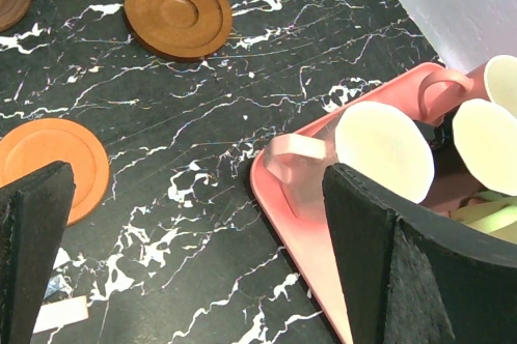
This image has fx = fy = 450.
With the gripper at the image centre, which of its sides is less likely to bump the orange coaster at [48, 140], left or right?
Right.

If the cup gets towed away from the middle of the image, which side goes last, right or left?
Left.

